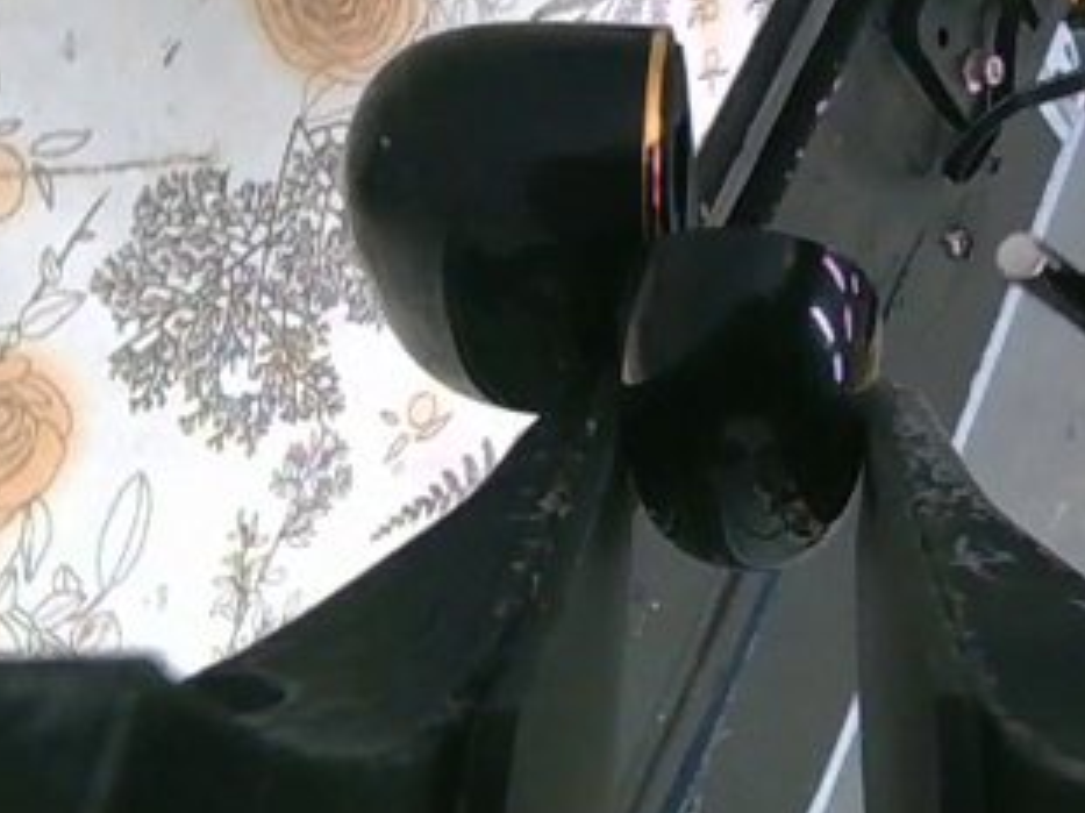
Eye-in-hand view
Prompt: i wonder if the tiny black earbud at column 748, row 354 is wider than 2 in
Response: no

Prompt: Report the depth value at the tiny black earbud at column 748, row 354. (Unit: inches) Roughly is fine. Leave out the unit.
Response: 5

